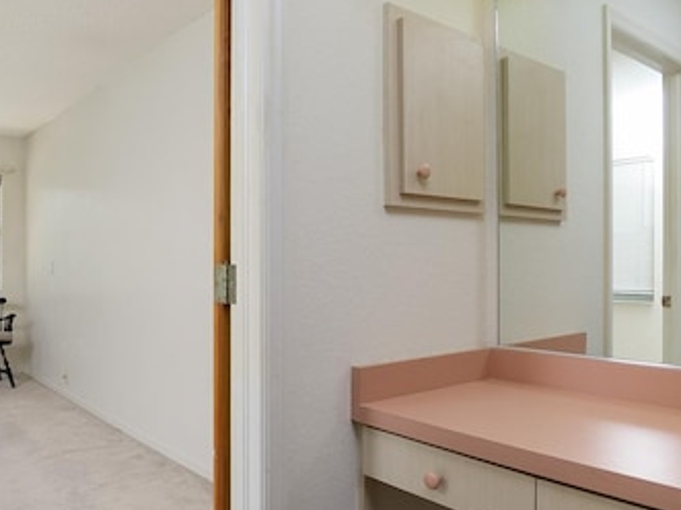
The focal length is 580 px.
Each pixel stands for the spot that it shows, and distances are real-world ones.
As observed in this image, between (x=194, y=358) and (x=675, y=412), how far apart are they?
227 centimetres

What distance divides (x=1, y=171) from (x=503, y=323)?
219 inches

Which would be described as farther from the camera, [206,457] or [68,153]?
[68,153]

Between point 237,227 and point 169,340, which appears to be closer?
point 237,227

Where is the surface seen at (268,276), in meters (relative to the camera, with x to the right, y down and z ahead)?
(-0.16, 0.05, 1.26)

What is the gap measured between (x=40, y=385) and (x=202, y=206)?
328 centimetres

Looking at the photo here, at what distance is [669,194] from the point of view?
157cm

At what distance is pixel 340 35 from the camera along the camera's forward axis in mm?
1422

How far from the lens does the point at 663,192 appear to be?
1.58 meters

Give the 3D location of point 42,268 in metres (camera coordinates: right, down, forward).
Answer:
(-2.86, 0.13, 5.26)

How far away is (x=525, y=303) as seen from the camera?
5.96 feet

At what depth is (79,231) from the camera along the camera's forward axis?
4.50 meters

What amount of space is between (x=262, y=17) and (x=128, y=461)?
278 centimetres

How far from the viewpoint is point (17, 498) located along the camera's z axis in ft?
8.58

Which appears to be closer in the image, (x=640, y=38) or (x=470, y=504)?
(x=470, y=504)

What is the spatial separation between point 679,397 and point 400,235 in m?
0.76

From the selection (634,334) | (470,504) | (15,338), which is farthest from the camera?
(15,338)

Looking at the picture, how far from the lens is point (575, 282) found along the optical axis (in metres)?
1.75

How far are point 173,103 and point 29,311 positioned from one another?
11.4ft

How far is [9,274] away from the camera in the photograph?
5.63 metres

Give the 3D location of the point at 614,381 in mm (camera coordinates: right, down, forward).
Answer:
(700, 331, 1575)

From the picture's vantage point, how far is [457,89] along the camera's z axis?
1.69 meters

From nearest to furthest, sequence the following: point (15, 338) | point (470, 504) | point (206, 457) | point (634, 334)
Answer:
point (470, 504)
point (634, 334)
point (206, 457)
point (15, 338)
